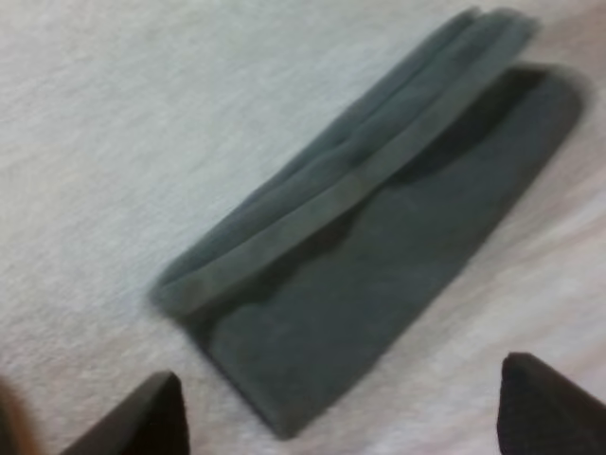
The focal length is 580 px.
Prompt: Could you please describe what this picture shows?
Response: A dark grey-green piece of cloth, partly folded over along one long side, lies on a pale, speckled surface, with dark gripper parts visible at the lower edges.

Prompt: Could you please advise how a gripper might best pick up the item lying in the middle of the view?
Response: Pinch the raised folded edge gently between the fingers and lift slowly.

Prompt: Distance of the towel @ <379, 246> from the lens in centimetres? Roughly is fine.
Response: 37

